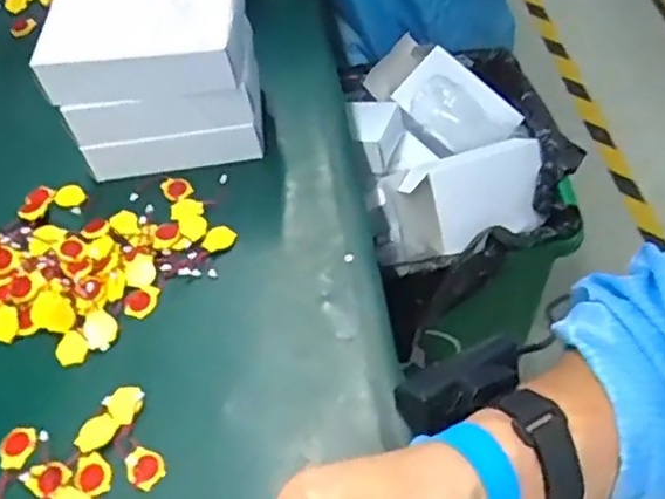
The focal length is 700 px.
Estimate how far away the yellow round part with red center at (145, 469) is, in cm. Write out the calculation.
Edge pixels: (130, 484), (160, 454)
True size ≈ 2.5 cm
Size in the image = √((160 - 130)² + (484 - 454)²) = 42 px
Depth = focal length × true size / size in the image = 700 × 2.5 / 42 = 41.7 cm
